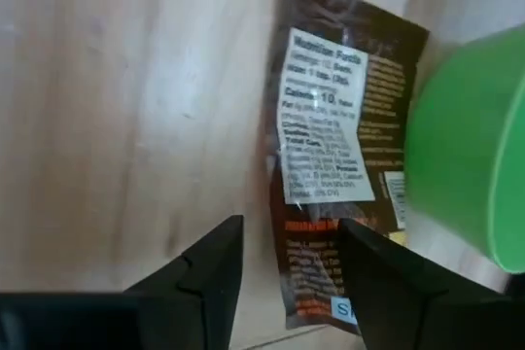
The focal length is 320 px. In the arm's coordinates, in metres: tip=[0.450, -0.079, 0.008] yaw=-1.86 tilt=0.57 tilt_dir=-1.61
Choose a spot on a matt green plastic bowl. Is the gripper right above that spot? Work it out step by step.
Matt green plastic bowl: at (496, 146)
Going straight down, the gripper lands at: (293, 230)
Error right in the image ≈ 0.065 m
Error up in the image ≈ 0.029 m
Image right, in the arm's axes = (cos(yaw), sin(yaw)) = (cos(-1.86), sin(-1.86)) = (-0.285, -0.958)
Image up, in the arm's axes = (-sin(yaw), cos(yaw)) = (0.958, -0.285)
Move = error right × image right + error up × image up = 0.065 × (-0.285, -0.958) + 0.029 × (0.958, -0.285) = (0.009, -0.071) m
Goal = tip + move = (0.450, -0.079) + (0.009, -0.071) = (0.459, -0.150) m
Length of the move = √(0.009² + (-0.071)²) = 0.072 m
Lined up (within 0.02 m)? 0.072 ≥ 0.02, so no
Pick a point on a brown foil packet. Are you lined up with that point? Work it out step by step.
Brown foil packet: at (341, 175)
Going straight down, the gripper lands at: (293, 230)
Error right in the image ≈ 0.023 m
Error up in the image ≈ 0.016 m
Image right, in the arm's axes = (cos(yaw), sin(yaw)) = (cos(-1.86), sin(-1.86)) = (-0.285, -0.958)
Image up, in the arm's axes = (-sin(yaw), cos(yaw)) = (0.958, -0.285)
Move = error right × image right + error up × image up = 0.023 × (-0.285, -0.958) + 0.016 × (0.958, -0.285) = (0.009, -0.027) m
Goal = tip + move = (0.450, -0.079) + (0.009, -0.027) = (0.459, -0.106) m
Length of the move = √(0.009² + (-0.027)²) = 0.028 m
Lined up (within 0.02 m)? 0.028 ≥ 0.02, so no
